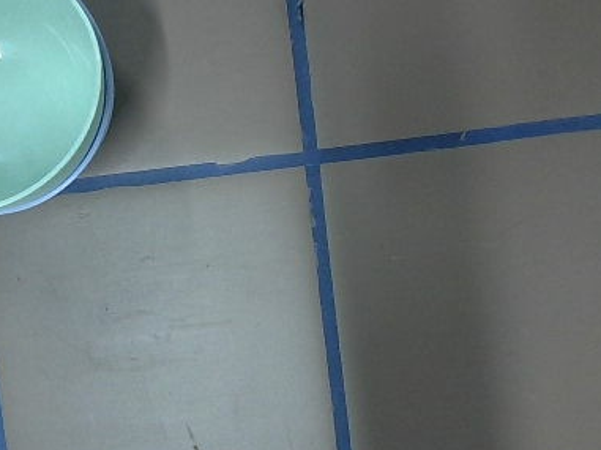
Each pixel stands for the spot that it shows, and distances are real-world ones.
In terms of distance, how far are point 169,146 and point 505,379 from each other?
274 millimetres

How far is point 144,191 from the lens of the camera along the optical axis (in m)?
0.481

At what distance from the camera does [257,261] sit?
1.595 ft

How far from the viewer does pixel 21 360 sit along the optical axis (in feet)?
1.612

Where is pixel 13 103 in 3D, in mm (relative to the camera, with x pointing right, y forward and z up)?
(-185, 464, 78)

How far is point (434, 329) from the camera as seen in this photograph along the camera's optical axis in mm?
492

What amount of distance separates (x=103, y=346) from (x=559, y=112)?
0.339 metres

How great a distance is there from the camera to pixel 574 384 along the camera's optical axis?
1.633 feet

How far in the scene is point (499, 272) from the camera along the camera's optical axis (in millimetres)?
489

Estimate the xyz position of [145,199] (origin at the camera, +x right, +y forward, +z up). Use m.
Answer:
(-0.103, 0.481, 0.017)

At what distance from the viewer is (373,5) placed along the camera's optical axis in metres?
0.470

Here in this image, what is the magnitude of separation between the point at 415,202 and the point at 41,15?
26.2 cm

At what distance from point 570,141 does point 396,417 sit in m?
0.216

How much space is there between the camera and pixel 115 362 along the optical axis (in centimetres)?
49.2

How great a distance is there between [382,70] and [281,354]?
200 mm

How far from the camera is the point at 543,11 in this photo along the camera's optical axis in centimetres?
47.2

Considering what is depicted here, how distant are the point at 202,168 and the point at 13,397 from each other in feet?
0.668

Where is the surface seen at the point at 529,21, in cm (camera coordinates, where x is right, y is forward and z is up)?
(14.7, 47.2, 13.1)
